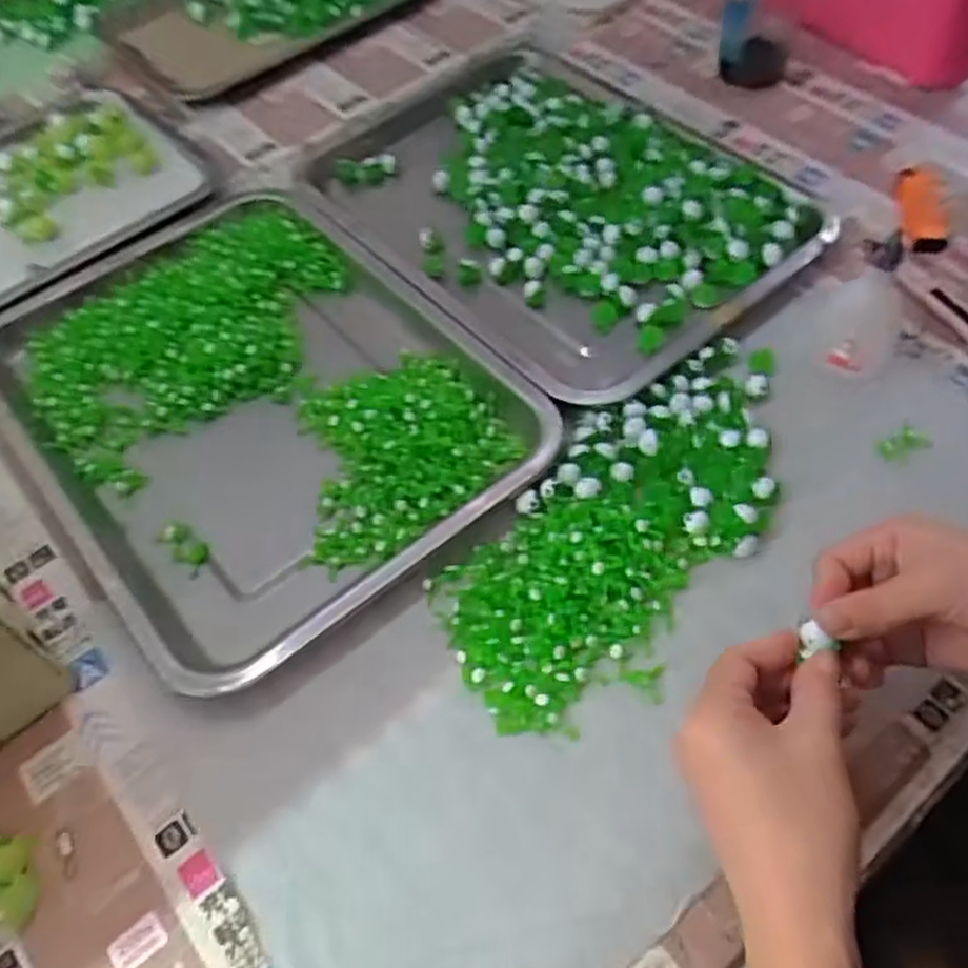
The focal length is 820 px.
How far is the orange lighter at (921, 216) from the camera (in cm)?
58.4
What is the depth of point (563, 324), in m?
0.596
